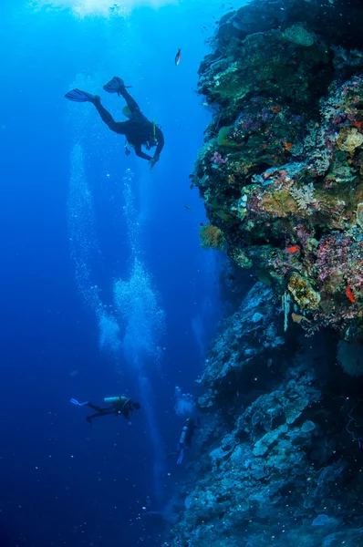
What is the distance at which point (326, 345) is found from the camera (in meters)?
6.58

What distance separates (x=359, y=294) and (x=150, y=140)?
792 centimetres

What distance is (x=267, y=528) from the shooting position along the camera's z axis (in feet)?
21.6

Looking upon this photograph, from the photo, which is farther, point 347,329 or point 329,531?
point 329,531

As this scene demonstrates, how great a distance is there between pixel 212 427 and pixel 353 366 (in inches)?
438

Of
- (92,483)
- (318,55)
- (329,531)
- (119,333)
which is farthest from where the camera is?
(119,333)

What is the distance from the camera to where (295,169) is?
3.38m

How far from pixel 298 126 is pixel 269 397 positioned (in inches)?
258

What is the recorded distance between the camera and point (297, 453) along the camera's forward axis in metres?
6.62

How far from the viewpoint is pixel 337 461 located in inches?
229

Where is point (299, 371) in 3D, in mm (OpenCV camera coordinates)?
(2893, 2401, 7676)

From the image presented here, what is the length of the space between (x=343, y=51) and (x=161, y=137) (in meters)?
5.72

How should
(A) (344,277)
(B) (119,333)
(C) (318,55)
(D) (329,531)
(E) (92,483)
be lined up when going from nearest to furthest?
1. (A) (344,277)
2. (C) (318,55)
3. (D) (329,531)
4. (E) (92,483)
5. (B) (119,333)

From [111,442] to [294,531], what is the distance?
3207 centimetres

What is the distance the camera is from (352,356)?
4895 millimetres

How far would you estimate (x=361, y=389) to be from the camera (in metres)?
5.46

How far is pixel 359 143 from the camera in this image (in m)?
3.12

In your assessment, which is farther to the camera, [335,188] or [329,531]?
[329,531]

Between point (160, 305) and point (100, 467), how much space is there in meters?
33.3

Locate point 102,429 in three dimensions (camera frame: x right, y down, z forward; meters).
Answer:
(-8.84, 17.53, 35.12)

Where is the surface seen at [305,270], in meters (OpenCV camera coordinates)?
(1.24, -0.03, 3.15)

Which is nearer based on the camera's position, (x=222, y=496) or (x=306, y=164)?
(x=306, y=164)

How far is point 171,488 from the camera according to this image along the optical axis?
77.1ft
